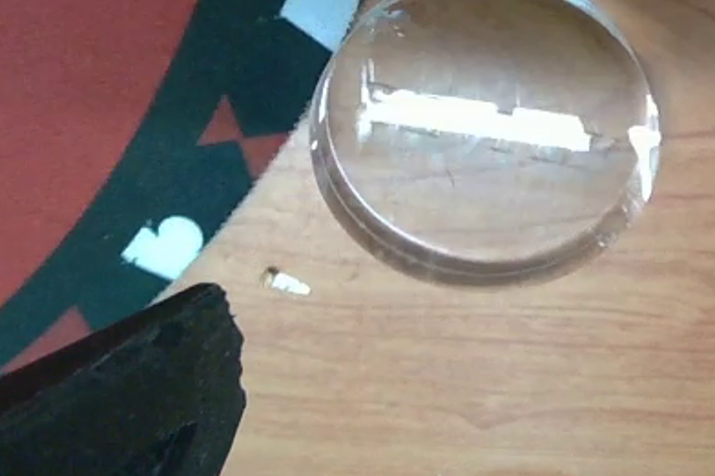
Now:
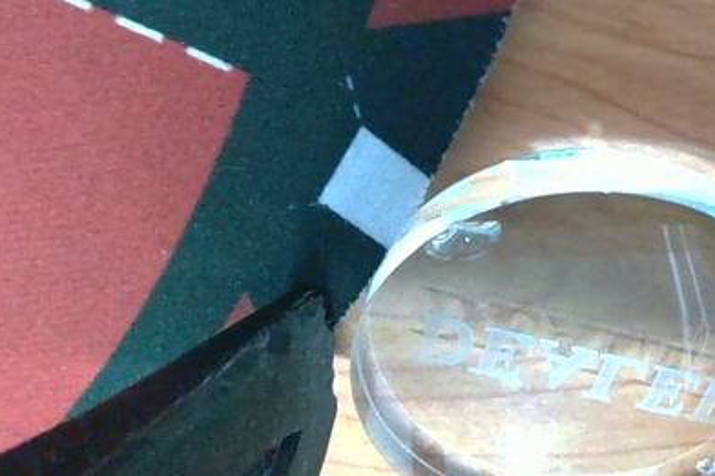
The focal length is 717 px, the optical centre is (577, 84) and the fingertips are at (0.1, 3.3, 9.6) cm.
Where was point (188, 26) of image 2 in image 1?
out of view
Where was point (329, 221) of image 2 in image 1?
[288, 31]
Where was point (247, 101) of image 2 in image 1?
out of view
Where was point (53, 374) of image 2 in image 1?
[82, 164]
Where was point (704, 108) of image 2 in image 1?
out of view
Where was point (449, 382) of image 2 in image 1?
[387, 160]
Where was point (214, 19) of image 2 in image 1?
out of view
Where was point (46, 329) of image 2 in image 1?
[78, 125]
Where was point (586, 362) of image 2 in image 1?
[489, 141]
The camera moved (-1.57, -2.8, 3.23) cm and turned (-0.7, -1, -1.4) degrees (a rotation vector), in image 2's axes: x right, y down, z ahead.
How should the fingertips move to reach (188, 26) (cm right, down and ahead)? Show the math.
In image 1: out of view, so can't triangulate
Depth by eye ≈ 7.6 cm
Right of the camera = (x - centre x) × depth / focal length = (188 - 577) × 7.6 / 717 = -4.1 cm
Down from the camera = (y - centre y) × depth / focal length = (26 - 84) × 7.6 / 717 = -0.6 cm
Offset = (right, down, depth) - fingertips = (-4.1, -0.6, 7.6) - (0.1, 3.3, 9.6) = (-4.2, -3.9, -2.0) cm
Between the fingers? no
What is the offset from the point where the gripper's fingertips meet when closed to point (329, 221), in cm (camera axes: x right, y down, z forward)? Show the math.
In image 1: (288, 31)
Lens distortion: small
Corrected for the turn = (288, 31) rotated by (0.7, 1, 1.4) degrees = (304, 16)
Shift in y = 16 - 221 = -205 px
Pixels from centre = 16 - 84 = -68 px
Depth = (focal length × move down - pixels from centre × move ahead) / shift = (717 × (-2.8) - (-68) × 3.23) / (-205) = (-2007.6 - (-219.64)) / (-205) = -1787.96 / (-205) = 8.7 cm
Right of the camera = (x - centre x) × depth / focal length = (329 - 577) × 8.7 / 717 = -3.0 cm
Down from the camera = (y - centre y) × depth / focal length = (221 - 84) × 8.7 / 717 = 1.7 cm
Offset = (right, down, depth) - fingertips = (-3.0, 1.7, 8.7) - (0.1, 3.3, 9.6) = (-3.1, -1.6, -0.9) cm
Between the fingers? no
